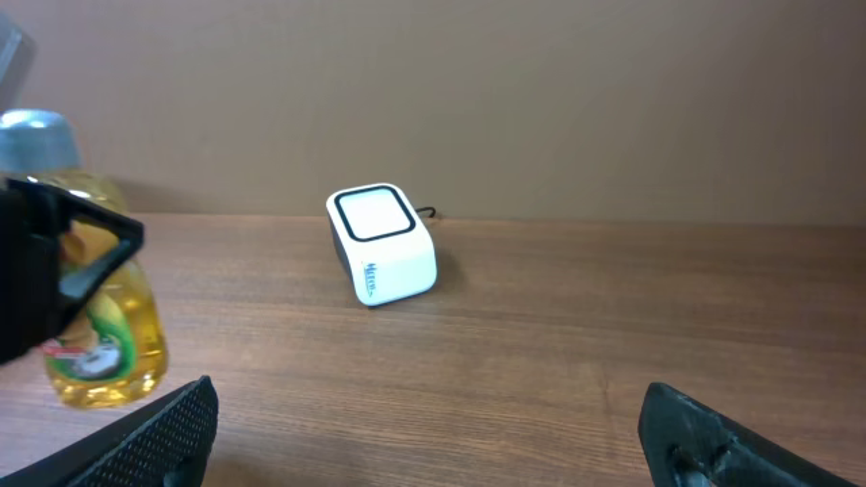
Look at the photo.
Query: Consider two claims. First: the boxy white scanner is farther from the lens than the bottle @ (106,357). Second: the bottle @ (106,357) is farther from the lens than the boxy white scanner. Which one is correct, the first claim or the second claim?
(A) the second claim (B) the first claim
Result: B
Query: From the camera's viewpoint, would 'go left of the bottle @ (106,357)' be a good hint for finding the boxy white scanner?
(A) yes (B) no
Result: B
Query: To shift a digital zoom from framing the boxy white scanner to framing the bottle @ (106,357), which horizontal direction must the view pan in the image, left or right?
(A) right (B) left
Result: B
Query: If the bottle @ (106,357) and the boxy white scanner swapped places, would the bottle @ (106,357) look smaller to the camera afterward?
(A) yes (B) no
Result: A
